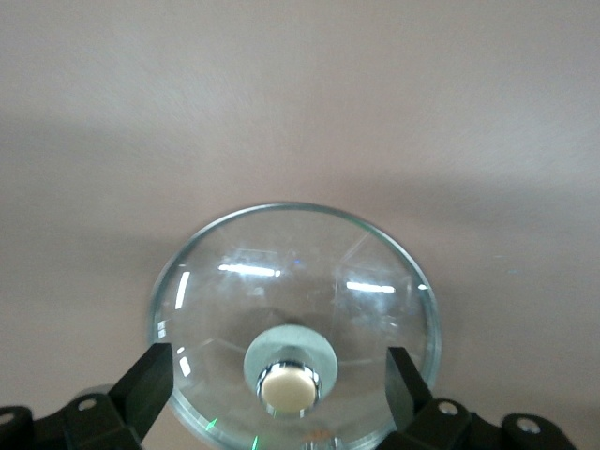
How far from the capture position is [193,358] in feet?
1.02

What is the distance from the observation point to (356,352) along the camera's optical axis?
0.30 m

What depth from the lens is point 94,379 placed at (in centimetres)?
32.3

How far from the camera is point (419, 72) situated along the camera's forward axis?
0.844ft

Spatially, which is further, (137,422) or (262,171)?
(262,171)

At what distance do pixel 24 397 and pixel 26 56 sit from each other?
291 millimetres

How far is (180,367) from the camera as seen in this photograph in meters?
0.31

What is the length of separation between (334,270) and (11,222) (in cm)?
26.5

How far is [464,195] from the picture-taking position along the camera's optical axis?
0.903ft

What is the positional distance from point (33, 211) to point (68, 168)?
0.160 feet

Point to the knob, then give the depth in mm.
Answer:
(288, 386), 247 mm

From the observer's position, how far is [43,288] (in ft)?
1.00

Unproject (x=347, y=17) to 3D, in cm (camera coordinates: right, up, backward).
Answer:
(3.1, 14.7, -25.1)

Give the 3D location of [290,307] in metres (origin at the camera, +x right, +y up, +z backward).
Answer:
(-0.010, -0.065, -0.298)

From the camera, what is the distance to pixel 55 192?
286mm

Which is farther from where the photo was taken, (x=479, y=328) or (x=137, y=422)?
(x=479, y=328)

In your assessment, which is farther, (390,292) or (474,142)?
(390,292)

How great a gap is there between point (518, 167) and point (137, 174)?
290 millimetres
